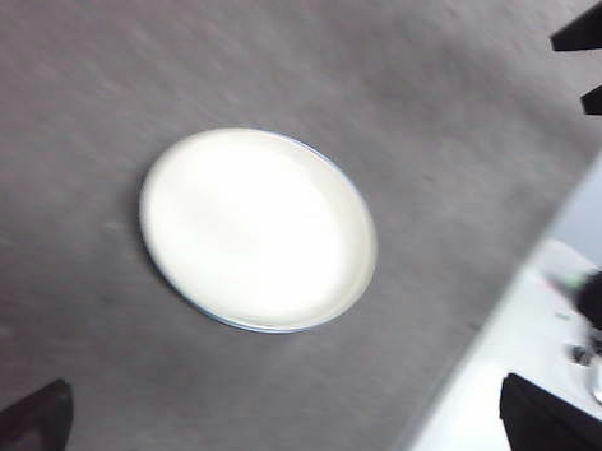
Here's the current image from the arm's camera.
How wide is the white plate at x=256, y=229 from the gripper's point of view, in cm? Roughly 20.8 cm.
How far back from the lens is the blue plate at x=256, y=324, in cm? Roughly 48.0 cm.
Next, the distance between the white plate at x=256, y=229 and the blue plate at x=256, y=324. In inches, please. Roughly 3.6 in.
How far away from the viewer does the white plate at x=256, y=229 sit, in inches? Roughly 20.6 in.
